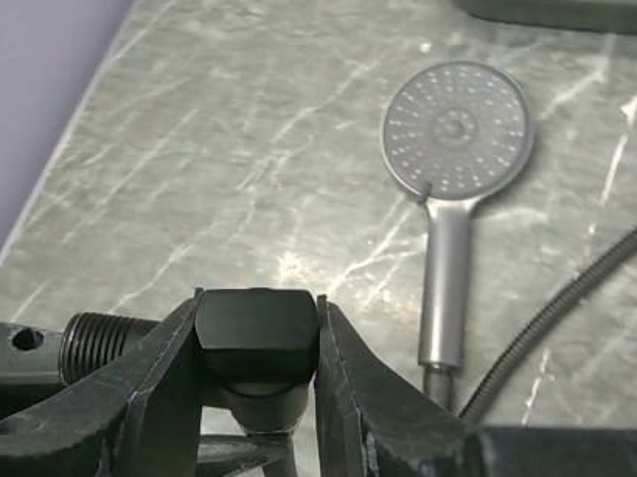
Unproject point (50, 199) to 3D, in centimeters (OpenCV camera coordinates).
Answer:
(-27.7, -4.0, 61.4)

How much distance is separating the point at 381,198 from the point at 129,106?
28.8 cm

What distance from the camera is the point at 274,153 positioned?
1.850 ft

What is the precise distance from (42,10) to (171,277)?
0.31 metres

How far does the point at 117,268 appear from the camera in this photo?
56.8cm

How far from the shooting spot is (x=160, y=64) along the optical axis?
63.1cm

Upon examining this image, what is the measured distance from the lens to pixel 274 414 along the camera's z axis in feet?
0.45

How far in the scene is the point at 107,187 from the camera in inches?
23.60

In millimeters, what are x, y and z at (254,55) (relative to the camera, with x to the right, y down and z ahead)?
(-65, -182, 604)

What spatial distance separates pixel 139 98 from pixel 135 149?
0.06 meters

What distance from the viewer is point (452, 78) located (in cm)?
51.3

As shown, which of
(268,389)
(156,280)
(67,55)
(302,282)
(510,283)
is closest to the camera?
(268,389)

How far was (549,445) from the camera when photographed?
0.109 feet

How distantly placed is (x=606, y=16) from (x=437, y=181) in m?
0.18

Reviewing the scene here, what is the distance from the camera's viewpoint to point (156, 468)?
0.09m

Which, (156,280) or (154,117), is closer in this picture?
(156,280)

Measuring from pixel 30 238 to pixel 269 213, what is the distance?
0.26 metres

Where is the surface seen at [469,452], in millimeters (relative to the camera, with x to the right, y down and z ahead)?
(8, 12, 34)

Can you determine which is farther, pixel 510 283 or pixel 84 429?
pixel 510 283

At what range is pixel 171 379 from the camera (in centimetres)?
9.9

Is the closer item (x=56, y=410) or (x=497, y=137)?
(x=56, y=410)

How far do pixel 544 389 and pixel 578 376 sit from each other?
2.5 cm

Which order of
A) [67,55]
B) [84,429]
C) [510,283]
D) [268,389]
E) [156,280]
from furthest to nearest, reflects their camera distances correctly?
[67,55] → [156,280] → [510,283] → [268,389] → [84,429]
